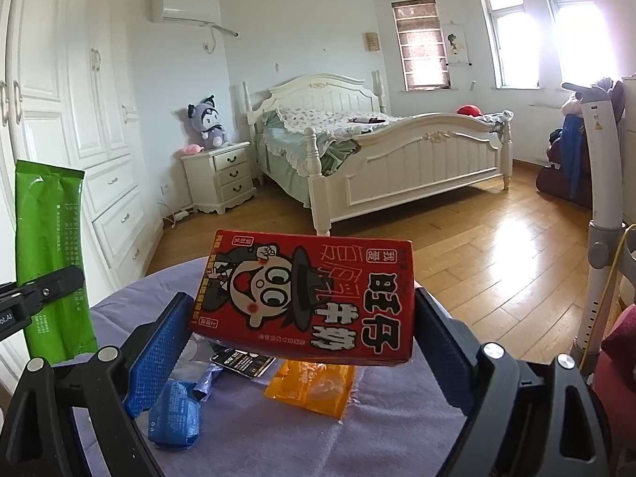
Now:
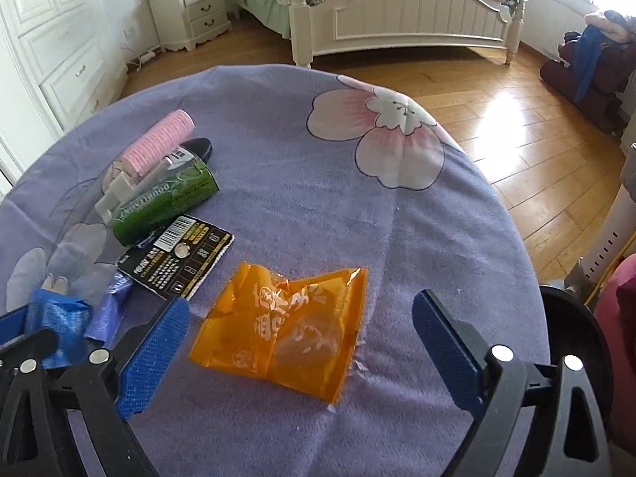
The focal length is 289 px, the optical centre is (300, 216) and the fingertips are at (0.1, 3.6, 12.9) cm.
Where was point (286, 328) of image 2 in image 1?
[315, 380]
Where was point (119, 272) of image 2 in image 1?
[213, 363]
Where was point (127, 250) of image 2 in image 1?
[217, 353]
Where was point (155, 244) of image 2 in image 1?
[236, 350]
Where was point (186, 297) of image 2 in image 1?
[258, 374]
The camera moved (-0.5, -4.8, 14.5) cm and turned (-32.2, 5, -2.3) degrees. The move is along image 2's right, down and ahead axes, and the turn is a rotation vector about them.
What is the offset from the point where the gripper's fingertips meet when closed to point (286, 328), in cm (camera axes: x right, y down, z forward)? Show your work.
In image 1: (315, 380)
Lens distortion: too large to triangulate
Depth by eye ≈ 12.2 cm
Right of the camera ≈ -0.6 cm
Down from the camera ≈ 5.0 cm
From the fingertips = (right, down, depth) - fingertips = (-0.6, 5.0, 12.2) - (0.1, 3.6, 12.9) = (-0.7, 1.4, -0.7) cm
Would closing now pinch that exact spot? maybe
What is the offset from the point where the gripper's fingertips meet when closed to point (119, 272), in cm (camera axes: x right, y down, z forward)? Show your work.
In image 1: (213, 363)
Lens distortion: too large to triangulate
Depth by eye ≈ 15.5 cm
Right of the camera ≈ -11.5 cm
Down from the camera ≈ 3.5 cm
From the fingertips = (right, down, depth) - fingertips = (-11.5, 3.5, 15.5) - (0.1, 3.6, 12.9) = (-11.6, -0.1, 2.6) cm
Would closing now pinch that exact spot? no
